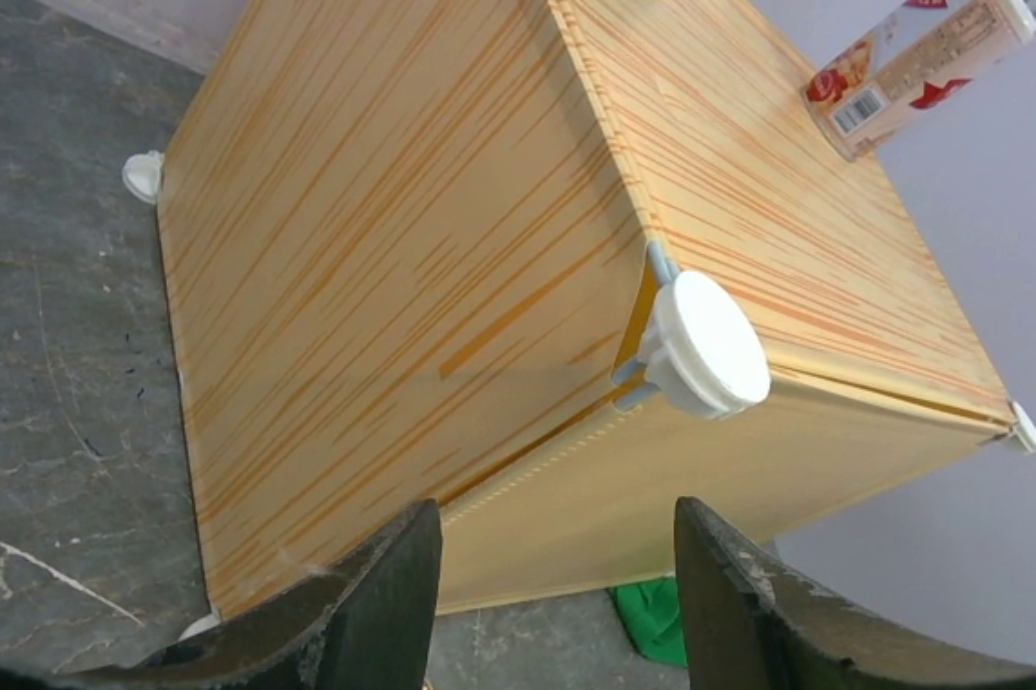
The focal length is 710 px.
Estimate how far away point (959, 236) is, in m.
0.798
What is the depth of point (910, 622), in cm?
80.1
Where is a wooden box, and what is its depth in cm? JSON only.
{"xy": [393, 294], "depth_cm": 25.7}
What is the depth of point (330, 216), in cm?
29.2
